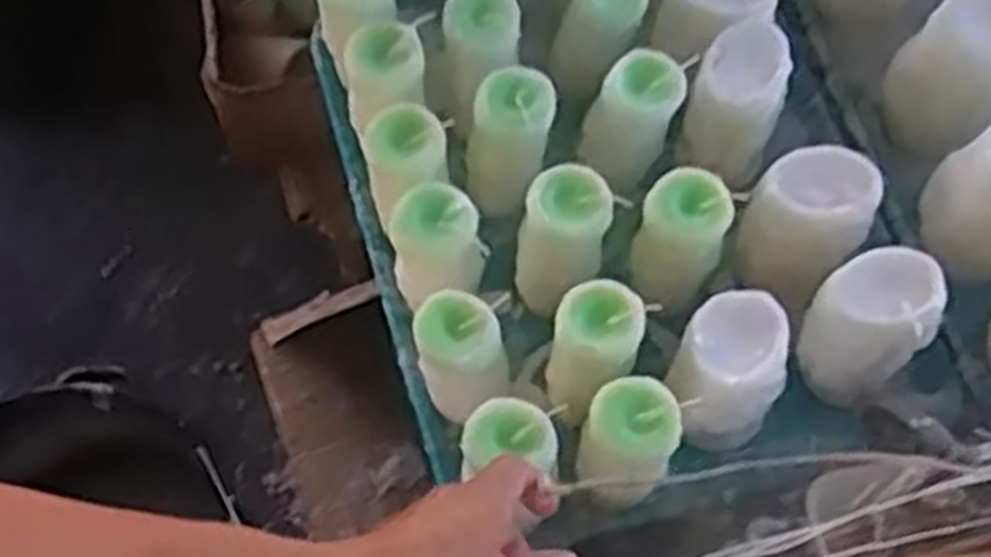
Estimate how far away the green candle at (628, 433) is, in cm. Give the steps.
Opposite edges: (625, 376), (625, 505)
Physical span ~ 7.9 cm
Span in pixels = 505 - 376 = 129 px
Focal length ~ 1150 px
Depth = focal length * physical span / span in pixels = 1150 * 7.9 / 129 = 70.4 cm
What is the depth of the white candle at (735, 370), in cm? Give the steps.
Opposite edges: (728, 290), (728, 450)
Physical span ~ 10.0 cm
Span in pixels = 450 - 290 = 160 px
Depth = focal length * physical span / span in pixels = 1150 * 10.0 / 160 = 71.9 cm
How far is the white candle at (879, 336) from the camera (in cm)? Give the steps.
Opposite edges: (806, 385), (933, 258)
Physical span ~ 11.3 cm
Span in pixels = sqrt((933 - 806)**2 + (385 - 258)**2) = 180 px
Depth = focal length * physical span / span in pixels = 1150 * 11.3 / 180 = 72.2 cm
